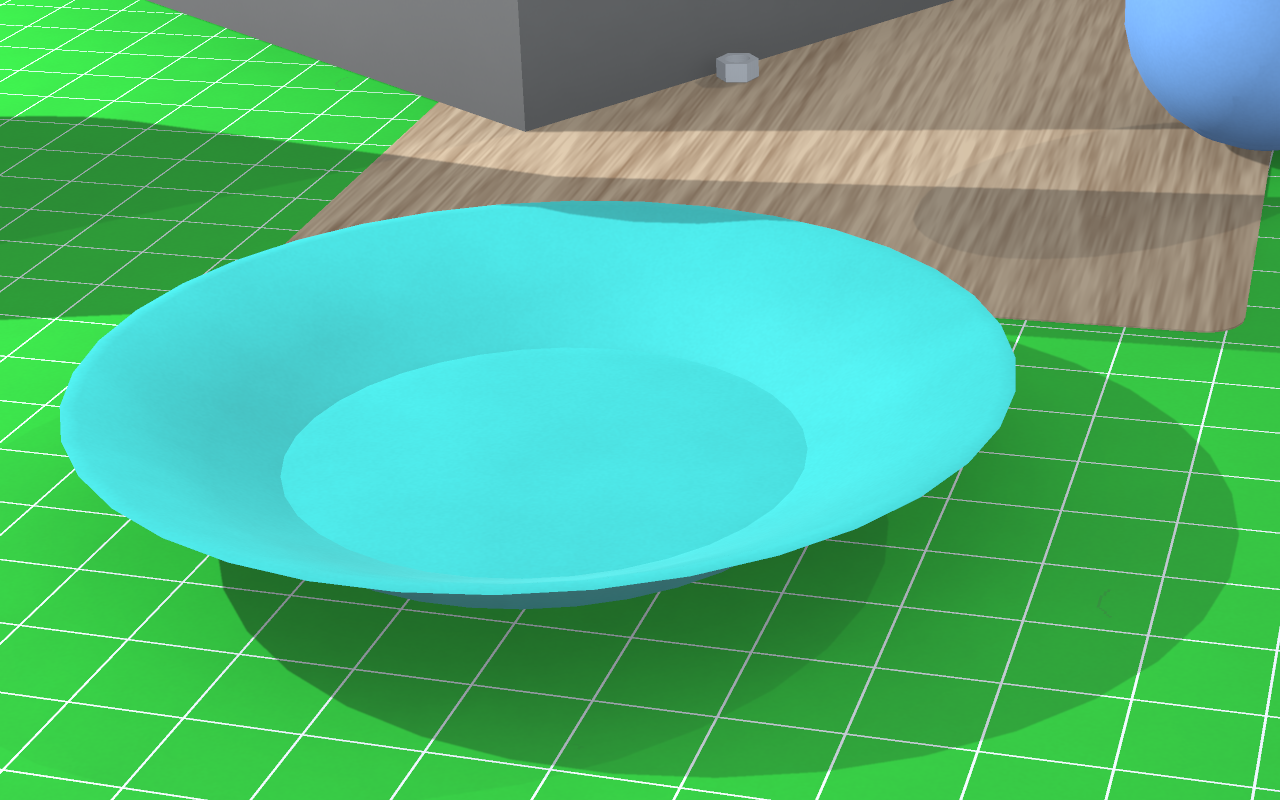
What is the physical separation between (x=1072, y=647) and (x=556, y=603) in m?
0.082

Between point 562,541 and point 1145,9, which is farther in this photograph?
point 1145,9

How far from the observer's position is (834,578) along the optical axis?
0.422 m

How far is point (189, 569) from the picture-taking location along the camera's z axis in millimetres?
433

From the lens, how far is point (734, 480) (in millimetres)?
447

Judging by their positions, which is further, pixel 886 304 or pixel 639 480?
pixel 886 304

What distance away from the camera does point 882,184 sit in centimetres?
59.1

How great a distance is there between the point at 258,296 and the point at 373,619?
0.104 m

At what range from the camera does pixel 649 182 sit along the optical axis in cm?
59.8

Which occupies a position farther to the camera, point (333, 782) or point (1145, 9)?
point (1145, 9)

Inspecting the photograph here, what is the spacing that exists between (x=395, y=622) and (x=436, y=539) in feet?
0.071

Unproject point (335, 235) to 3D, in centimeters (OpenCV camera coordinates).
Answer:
(-6.1, -3.3, 51.5)

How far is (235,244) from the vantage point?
0.572 metres

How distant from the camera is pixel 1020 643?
400 millimetres

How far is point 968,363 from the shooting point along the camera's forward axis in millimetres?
452

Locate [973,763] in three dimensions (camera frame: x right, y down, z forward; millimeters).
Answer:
(48, 52, 370)

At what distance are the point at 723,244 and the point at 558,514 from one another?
9.6 centimetres
